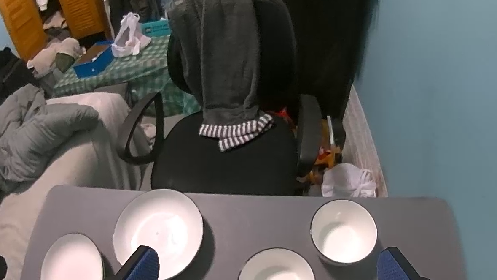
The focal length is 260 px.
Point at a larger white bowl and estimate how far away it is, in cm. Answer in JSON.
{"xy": [163, 220], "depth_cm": 42.4}
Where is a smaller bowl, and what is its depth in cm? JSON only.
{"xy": [343, 231], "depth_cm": 41.6}
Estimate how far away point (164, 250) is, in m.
0.40
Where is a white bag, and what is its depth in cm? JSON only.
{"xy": [130, 41], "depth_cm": 137.1}
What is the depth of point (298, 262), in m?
0.35
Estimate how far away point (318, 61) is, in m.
0.98
